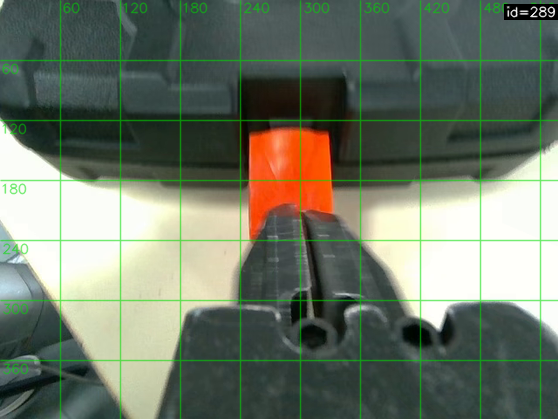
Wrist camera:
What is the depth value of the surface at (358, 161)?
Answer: 127 millimetres
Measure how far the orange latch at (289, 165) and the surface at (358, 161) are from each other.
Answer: 33 millimetres
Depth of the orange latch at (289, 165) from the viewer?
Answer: 108 millimetres
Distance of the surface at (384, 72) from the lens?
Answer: 107 millimetres
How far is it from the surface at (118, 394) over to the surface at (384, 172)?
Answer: 130 millimetres
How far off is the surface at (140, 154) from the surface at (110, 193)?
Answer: 42 millimetres
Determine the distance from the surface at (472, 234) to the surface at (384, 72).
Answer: 81 millimetres
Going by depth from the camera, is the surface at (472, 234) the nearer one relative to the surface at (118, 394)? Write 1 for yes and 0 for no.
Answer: 0
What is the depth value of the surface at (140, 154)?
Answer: 130 millimetres
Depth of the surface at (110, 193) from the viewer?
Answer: 160 millimetres
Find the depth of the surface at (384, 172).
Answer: 137 millimetres
